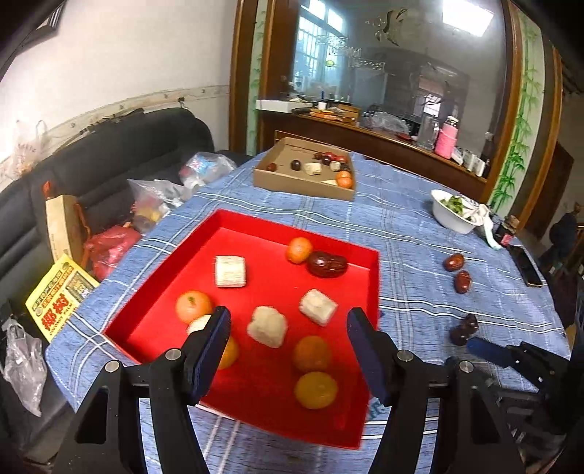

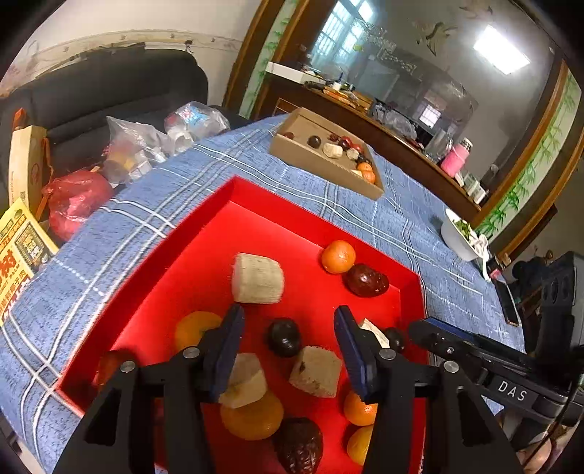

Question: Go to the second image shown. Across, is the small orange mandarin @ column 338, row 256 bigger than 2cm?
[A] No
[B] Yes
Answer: [B]

